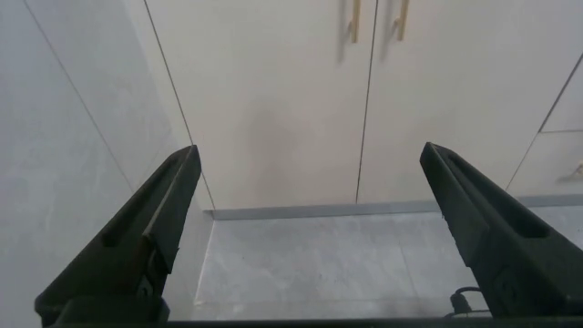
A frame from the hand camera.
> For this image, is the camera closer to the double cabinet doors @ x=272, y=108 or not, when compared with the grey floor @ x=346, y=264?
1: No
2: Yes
2
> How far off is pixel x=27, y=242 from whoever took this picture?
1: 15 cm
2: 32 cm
2
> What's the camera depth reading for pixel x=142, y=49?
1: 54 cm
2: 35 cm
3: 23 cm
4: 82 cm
1
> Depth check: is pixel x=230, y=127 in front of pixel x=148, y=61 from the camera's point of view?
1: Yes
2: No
2
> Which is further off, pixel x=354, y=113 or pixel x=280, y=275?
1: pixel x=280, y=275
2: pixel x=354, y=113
1
